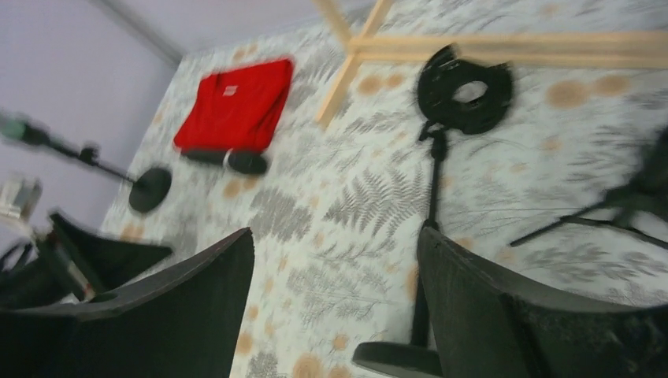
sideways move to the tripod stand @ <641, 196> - right by 0.21m
